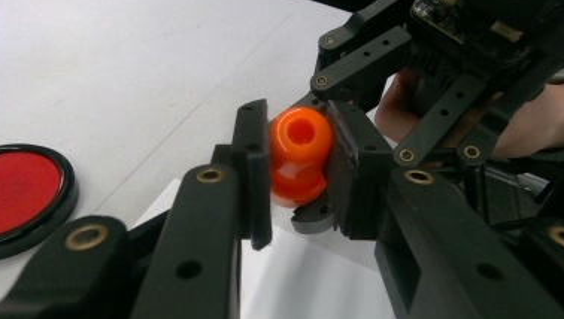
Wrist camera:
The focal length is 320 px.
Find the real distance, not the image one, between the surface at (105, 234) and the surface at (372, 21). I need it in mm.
133

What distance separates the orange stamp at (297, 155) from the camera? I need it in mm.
97

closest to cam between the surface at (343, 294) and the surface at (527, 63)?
surface at (527, 63)

